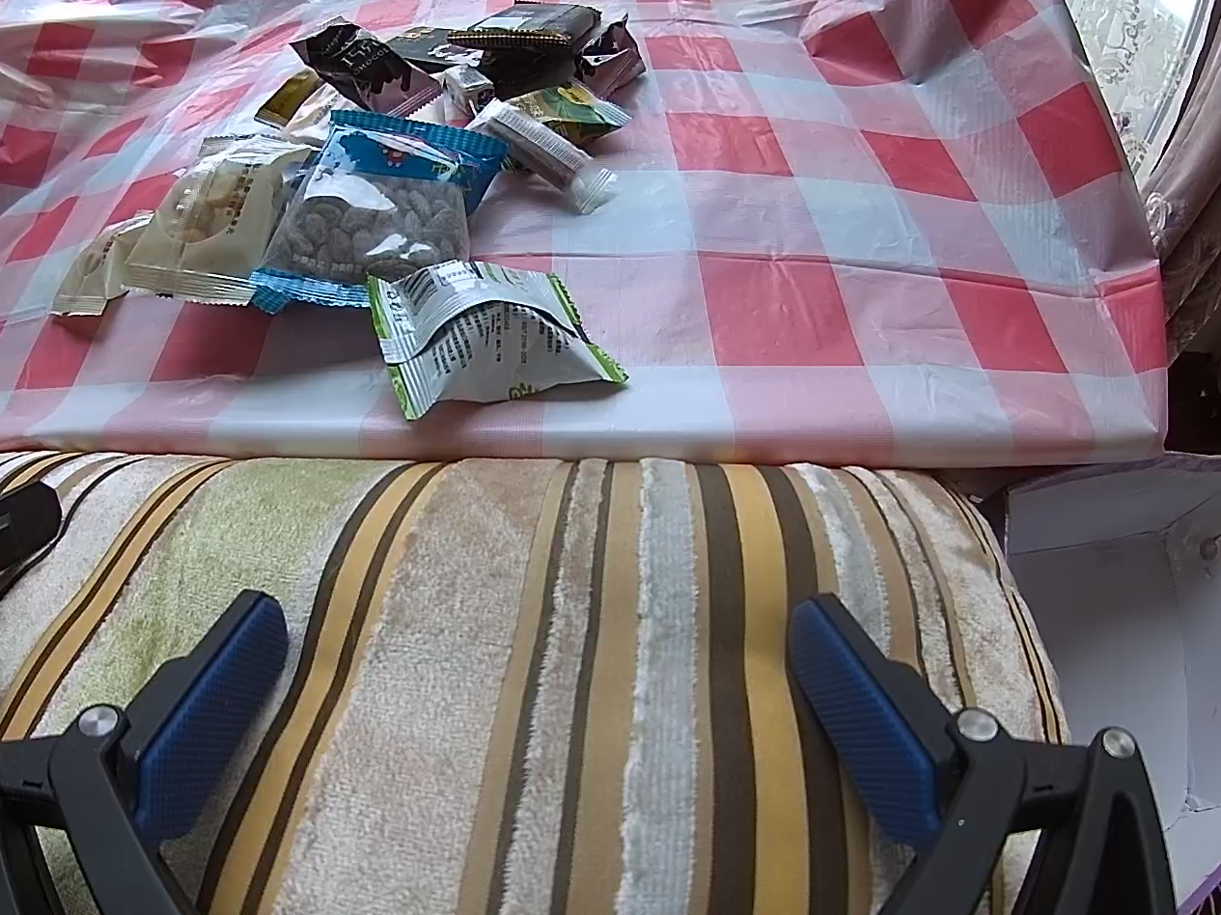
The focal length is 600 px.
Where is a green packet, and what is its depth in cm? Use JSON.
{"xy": [460, 329], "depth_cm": 17.0}
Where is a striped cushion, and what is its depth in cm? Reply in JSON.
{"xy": [536, 804], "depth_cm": 7.9}
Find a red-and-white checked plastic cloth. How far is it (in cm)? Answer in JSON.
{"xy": [874, 237], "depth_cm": 22.1}
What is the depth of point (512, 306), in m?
0.175
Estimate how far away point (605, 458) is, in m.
0.175
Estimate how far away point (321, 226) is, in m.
0.201
